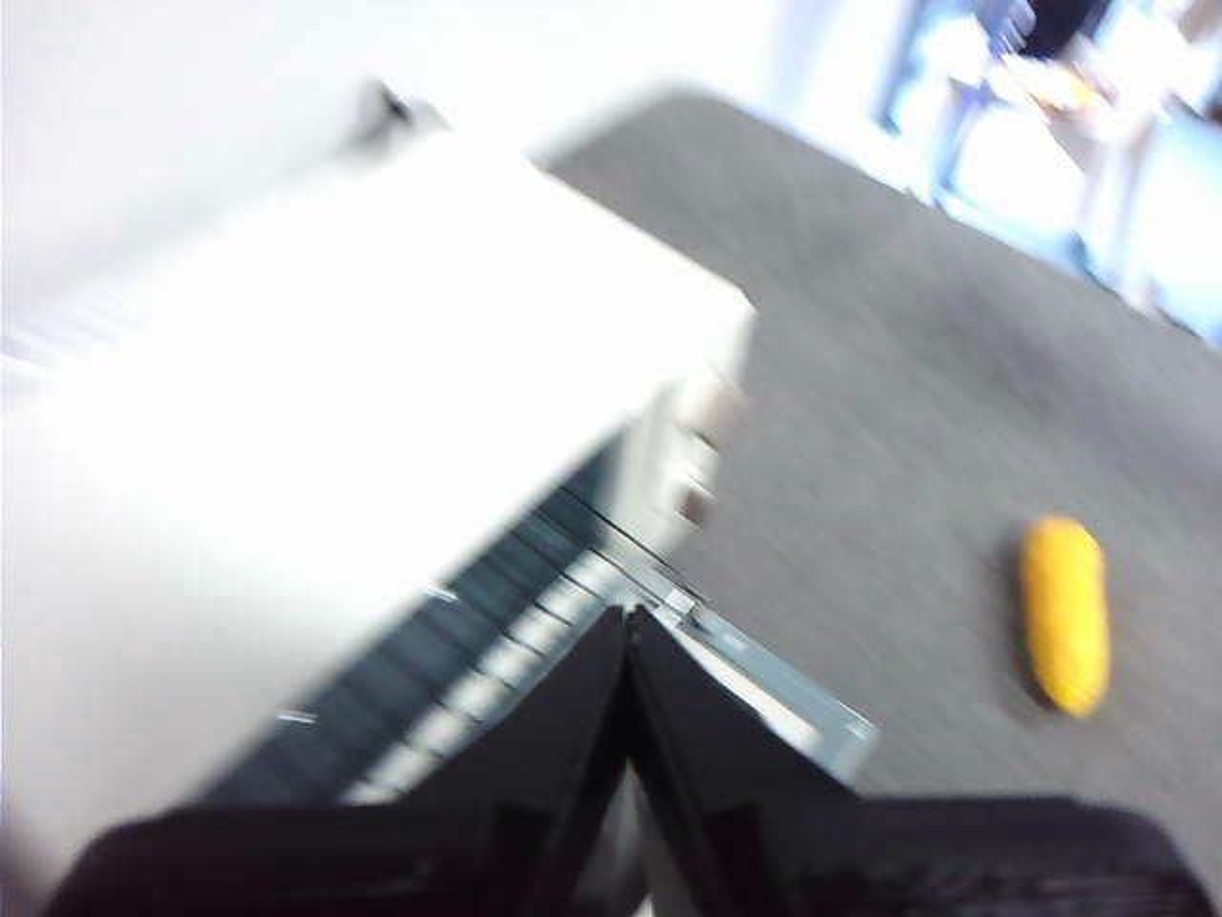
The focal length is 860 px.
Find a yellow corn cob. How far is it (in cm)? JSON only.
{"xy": [1062, 558], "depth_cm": 56.4}
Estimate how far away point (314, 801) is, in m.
0.41
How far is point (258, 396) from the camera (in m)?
0.36
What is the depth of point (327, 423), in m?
0.35
